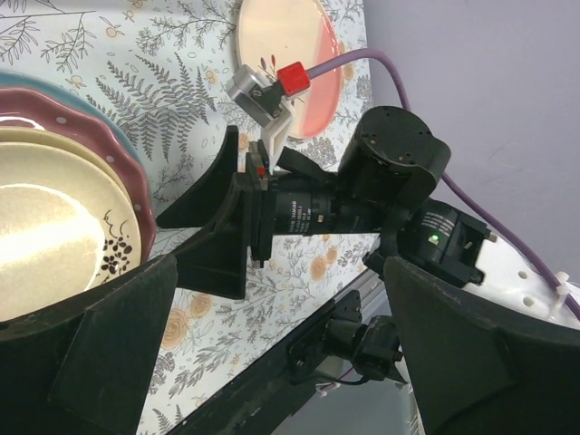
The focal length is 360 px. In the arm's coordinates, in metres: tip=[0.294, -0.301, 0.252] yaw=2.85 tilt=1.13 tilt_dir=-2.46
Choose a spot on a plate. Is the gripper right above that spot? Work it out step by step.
Plate: pixel (281, 32)
Spot straight below the gripper: (93, 239)
Error right in the picture: about 0.246 m
Error up in the picture: about 0.258 m
Picture right, in the arm's axes = (cos(yaw), sin(yaw)) = (cos(2.85), sin(2.85)) = (-0.958, 0.287)
Picture up, in the arm's axes = (-sin(yaw), cos(yaw)) = (-0.287, -0.958)
Move = error right * picture right + error up * picture up = 0.246 * (-0.958, 0.287) + 0.258 * (-0.287, -0.958) = (-0.310, -0.177) m
New position = tip + move = (0.294, -0.301) + (-0.310, -0.177) = (-0.016, -0.478) m
Distance to move = sqrt((-0.310)^2 + (-0.177)^2) = 0.357 m
Lined up (within 0.02 m)? 0.357 >= 0.02, so no
